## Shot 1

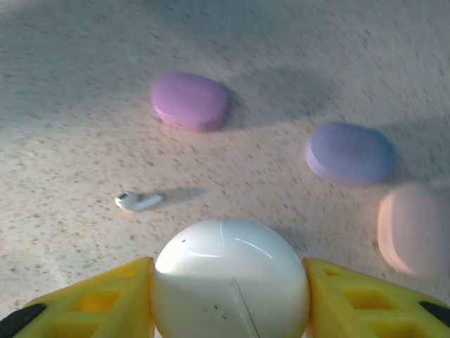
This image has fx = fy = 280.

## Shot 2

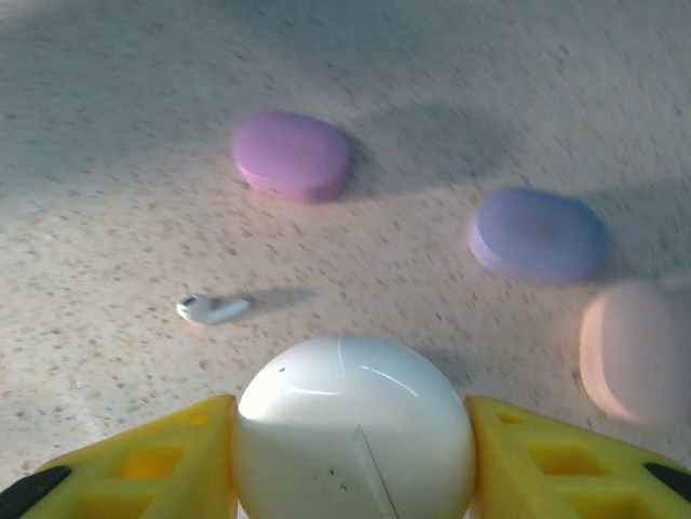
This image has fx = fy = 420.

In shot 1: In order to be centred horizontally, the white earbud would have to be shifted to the right.
